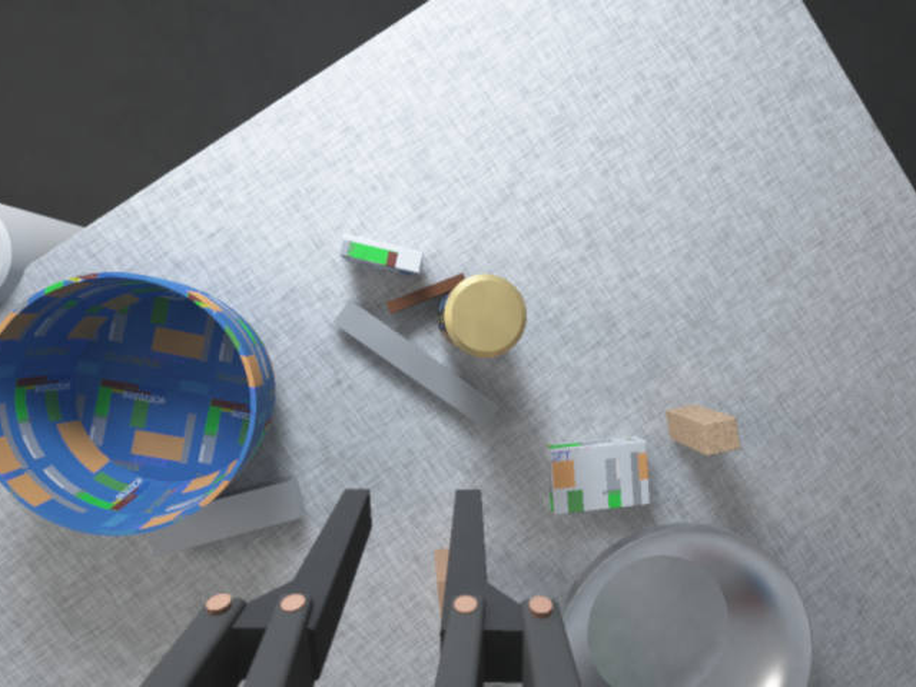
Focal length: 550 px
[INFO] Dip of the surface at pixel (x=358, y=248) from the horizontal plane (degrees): 0
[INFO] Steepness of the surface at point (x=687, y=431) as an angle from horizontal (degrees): 90
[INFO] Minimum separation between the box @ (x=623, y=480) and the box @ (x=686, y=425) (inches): 1.2
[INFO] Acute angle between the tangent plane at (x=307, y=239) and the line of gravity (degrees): 90
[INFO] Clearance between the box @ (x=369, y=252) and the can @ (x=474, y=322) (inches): 1.1
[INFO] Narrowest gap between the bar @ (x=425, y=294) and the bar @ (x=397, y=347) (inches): 0.4
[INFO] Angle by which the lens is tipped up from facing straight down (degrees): 5
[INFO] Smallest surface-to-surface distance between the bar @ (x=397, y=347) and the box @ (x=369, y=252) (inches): 1.2
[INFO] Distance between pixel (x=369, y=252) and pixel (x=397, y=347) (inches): 3.2
